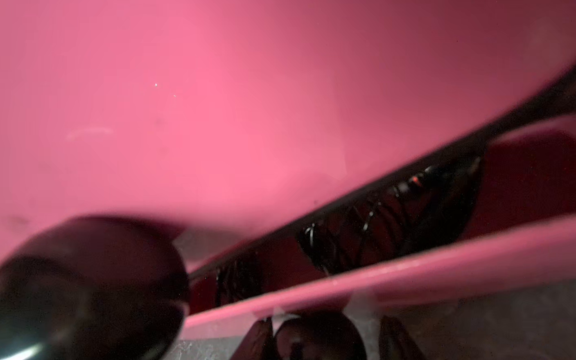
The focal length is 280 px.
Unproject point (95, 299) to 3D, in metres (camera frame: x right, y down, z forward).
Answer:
(-0.029, 0.017, 0.046)

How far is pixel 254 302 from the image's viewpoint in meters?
0.080

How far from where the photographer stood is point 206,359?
184 millimetres

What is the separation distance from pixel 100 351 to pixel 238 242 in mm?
29

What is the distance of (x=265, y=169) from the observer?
0.045 metres

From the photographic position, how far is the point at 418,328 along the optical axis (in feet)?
0.316

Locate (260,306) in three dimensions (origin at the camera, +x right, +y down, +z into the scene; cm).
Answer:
(-0.7, 3.3, 7.9)

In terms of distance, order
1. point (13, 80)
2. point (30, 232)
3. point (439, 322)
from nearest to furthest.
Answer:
point (13, 80), point (30, 232), point (439, 322)

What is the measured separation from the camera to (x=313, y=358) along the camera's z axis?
0.075m

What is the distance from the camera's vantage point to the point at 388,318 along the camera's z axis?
8.9cm

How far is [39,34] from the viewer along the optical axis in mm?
31

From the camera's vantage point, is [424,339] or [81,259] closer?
[81,259]

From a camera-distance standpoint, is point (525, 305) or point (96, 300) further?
point (525, 305)

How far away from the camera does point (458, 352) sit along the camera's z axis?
3.33 inches

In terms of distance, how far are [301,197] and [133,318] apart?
0.107ft

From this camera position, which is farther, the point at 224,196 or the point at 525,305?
the point at 525,305

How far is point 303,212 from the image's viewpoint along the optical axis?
57 millimetres

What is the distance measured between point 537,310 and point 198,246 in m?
0.096

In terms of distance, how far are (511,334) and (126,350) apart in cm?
9.9

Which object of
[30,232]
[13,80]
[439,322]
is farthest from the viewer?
[439,322]

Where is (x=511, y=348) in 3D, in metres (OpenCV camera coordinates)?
(0.067, 0.047, 0.075)
